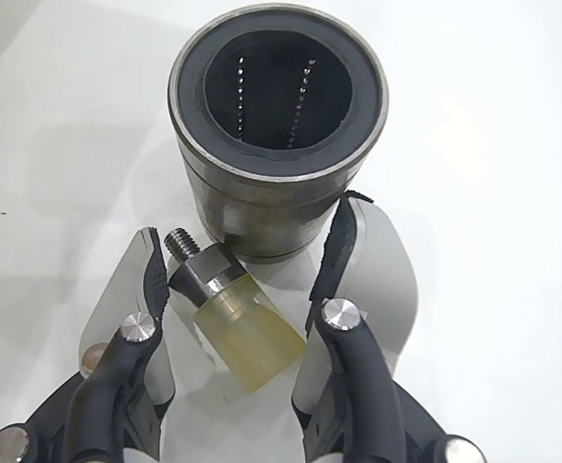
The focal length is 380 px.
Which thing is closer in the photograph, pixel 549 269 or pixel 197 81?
pixel 197 81

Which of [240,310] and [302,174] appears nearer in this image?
[302,174]

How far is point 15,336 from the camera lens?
129mm

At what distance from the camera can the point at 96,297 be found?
0.135 m

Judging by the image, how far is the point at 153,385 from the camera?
0.079 meters

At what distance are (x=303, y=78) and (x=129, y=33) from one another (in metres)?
0.119

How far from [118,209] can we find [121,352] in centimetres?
8.4

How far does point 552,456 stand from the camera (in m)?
0.136

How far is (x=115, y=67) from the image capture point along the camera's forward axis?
162 millimetres

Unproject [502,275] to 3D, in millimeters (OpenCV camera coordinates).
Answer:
(83, 18, 152)

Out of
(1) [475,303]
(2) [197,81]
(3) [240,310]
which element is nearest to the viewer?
(2) [197,81]

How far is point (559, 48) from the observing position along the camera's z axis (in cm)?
18.7

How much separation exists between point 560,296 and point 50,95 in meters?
0.223

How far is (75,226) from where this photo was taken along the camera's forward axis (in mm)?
141

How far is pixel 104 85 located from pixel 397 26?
0.141 m

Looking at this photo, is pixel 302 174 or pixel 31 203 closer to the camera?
pixel 302 174

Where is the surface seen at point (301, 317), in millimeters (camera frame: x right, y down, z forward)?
(7, 33, 142)

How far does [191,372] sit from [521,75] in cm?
19.3

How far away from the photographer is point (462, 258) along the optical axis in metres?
0.152

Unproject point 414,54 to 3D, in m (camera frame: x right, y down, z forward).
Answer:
(0.062, -0.081, 0.178)

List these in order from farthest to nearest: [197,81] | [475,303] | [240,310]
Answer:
[475,303] → [240,310] → [197,81]

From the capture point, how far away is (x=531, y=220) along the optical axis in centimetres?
16.0

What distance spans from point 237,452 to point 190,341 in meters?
0.038
